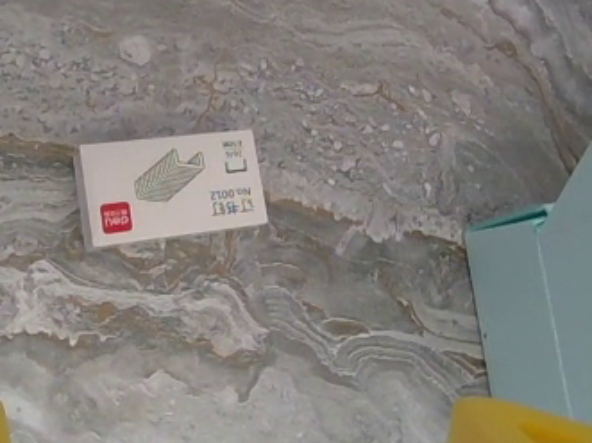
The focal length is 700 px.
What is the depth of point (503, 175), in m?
0.27
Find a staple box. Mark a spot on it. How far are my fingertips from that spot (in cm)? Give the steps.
Where the fingertips would meet: pixel (227, 438), depth ≈ 9.3 cm
Staple box: pixel (170, 190), depth ≈ 20.9 cm
Forward = object depth − fingertip depth = 20.9 − 9.3 = 11.6 cm
Right of the fingertips ≈ -1.5 cm
Down from the fingertips ≈ -3.0 cm
Distance = √(forward² + right² + down²) = √(11.6² + (-1.5)² + (-3.0)²) = 12.1 cm
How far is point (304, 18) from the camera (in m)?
0.25
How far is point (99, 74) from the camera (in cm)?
22.5
